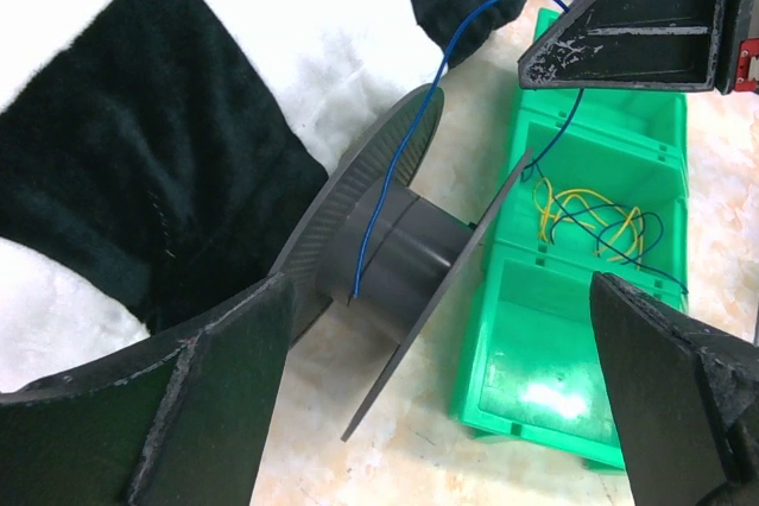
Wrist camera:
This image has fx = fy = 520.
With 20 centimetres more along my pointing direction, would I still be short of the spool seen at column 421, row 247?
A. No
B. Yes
A.
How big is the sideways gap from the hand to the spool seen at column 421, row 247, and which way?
left by 1.2 centimetres
